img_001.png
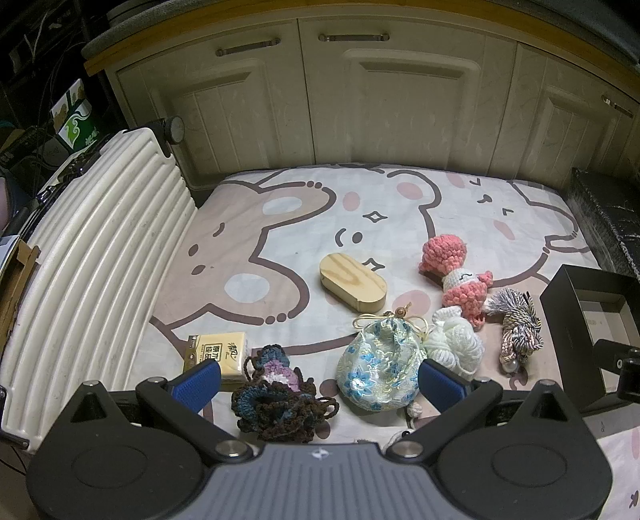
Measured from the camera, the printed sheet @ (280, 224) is 17.7 in away.
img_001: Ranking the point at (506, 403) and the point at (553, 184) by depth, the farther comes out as the point at (553, 184).
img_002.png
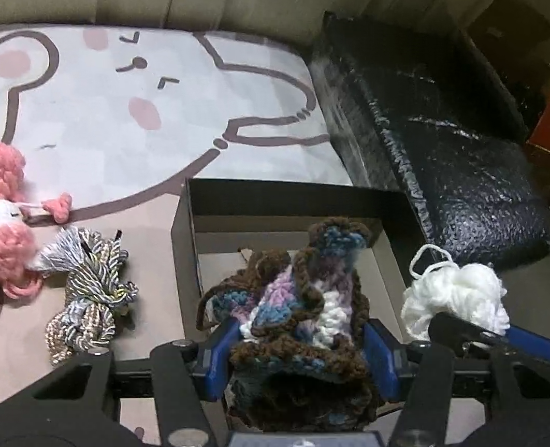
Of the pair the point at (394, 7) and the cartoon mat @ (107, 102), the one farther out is the point at (394, 7).
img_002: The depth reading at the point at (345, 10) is 18.4 in.
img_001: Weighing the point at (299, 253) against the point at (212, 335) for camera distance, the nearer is the point at (212, 335).
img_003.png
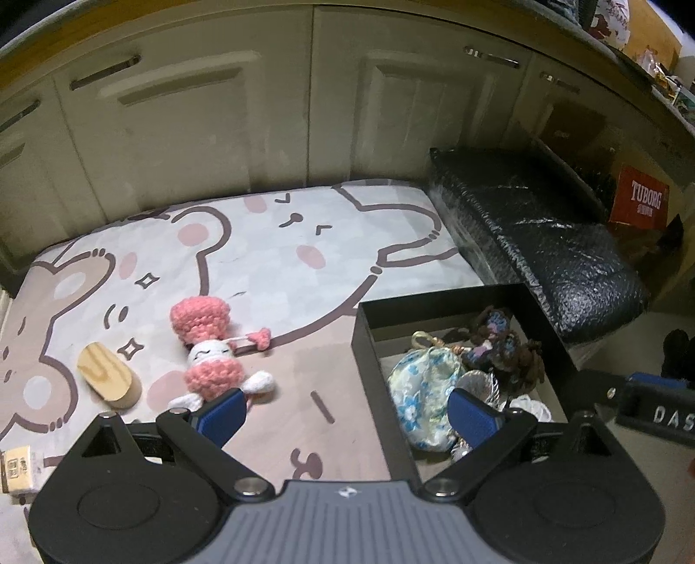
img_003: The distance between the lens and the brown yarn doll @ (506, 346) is 10.8 in.
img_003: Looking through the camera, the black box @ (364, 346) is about 11.1 in away.
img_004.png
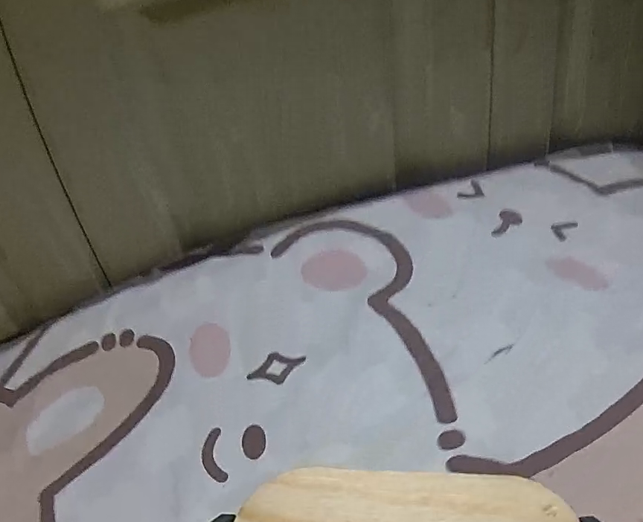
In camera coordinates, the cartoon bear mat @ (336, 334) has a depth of 13.7 in.
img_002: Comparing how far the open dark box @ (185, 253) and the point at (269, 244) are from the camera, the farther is the point at (269, 244).
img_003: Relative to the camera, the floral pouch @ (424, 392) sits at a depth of 10.6 in.
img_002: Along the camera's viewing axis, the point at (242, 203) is 11.5 in out.
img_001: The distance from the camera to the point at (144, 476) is 1.8 in.
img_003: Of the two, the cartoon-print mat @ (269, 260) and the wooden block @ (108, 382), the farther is the cartoon-print mat.
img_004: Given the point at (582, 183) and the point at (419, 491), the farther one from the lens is the point at (582, 183).
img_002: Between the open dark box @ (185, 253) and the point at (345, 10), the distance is 16.1 in.
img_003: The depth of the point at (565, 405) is 10.8 in.
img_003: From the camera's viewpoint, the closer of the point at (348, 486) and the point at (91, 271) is the point at (348, 486).
